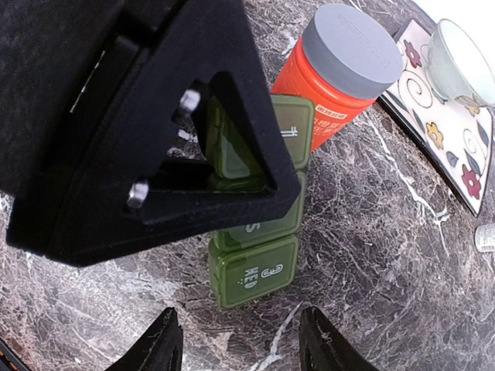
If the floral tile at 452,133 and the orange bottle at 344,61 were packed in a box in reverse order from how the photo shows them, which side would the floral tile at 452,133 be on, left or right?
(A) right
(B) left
(B) left
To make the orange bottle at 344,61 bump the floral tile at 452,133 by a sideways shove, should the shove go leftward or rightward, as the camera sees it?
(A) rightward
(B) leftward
(A) rightward
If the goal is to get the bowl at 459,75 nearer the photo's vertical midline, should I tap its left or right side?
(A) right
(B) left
(A) right
